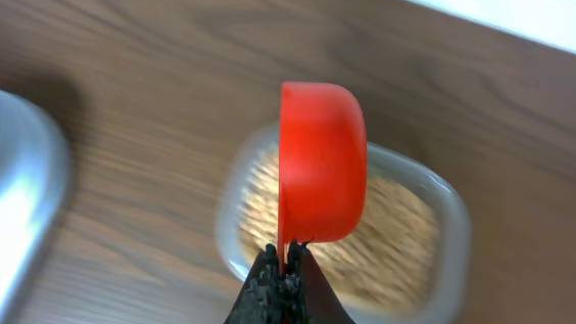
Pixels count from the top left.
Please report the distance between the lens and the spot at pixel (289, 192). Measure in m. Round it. 0.10
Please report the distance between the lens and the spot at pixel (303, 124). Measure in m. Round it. 0.11
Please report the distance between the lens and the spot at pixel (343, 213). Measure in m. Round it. 0.11
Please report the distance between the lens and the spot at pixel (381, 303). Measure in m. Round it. 0.23
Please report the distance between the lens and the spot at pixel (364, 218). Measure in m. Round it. 0.25
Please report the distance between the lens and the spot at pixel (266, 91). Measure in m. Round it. 0.32
